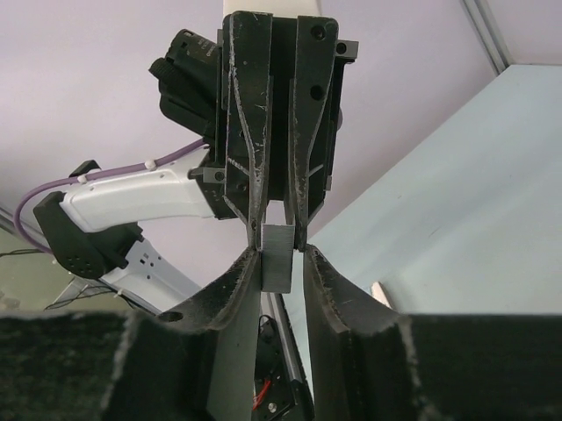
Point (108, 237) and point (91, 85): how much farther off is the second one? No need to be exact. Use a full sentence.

Point (91, 85) sits deeper in the scene than point (108, 237), by 9 inches.

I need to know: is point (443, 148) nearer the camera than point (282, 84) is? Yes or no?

No

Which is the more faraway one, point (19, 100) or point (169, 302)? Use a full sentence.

Given point (19, 100) and point (169, 302), the farther one from the lens is point (19, 100).

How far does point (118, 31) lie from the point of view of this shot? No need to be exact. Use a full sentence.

The camera is separated from point (118, 31) by 25 inches.

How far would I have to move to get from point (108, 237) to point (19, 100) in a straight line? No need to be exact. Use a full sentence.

As the crow flies, point (108, 237) to point (19, 100) is 17 inches.

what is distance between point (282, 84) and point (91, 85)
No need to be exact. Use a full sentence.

The direct distance between point (282, 84) and point (91, 85) works out to 25 inches.

